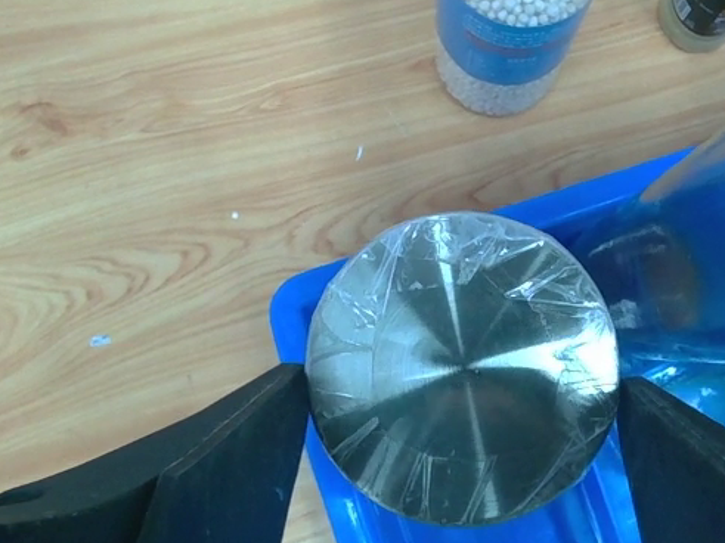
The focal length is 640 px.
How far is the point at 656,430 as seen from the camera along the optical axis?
0.359ft

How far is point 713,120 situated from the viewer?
0.962 ft

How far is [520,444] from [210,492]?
0.063 meters

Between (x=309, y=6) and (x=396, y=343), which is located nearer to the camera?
(x=396, y=343)

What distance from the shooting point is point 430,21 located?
1.024 ft

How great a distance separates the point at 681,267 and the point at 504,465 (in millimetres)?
68

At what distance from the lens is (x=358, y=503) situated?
0.679 feet

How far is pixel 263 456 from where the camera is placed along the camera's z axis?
0.123 metres

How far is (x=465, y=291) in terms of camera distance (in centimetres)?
13.4

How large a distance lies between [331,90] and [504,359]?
0.702ft

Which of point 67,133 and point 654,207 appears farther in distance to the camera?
point 67,133

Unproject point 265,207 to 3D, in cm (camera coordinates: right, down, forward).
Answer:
(-4.4, -2.9, 30.9)

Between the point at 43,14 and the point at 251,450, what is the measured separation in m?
0.293

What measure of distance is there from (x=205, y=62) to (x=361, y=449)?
24.1 centimetres

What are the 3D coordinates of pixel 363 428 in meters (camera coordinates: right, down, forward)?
(0.001, 0.033, 0.135)

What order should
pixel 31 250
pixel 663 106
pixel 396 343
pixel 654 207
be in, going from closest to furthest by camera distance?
pixel 396 343, pixel 654 207, pixel 663 106, pixel 31 250

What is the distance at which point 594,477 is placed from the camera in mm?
273

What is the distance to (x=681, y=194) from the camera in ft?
0.478

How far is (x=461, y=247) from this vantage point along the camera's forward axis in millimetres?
137

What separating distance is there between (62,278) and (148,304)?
0.041 metres

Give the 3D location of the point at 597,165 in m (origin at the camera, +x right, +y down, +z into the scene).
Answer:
(0.113, -0.051, 0.295)

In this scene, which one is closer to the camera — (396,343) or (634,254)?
(396,343)

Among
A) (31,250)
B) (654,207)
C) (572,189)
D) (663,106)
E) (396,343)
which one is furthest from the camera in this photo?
(31,250)
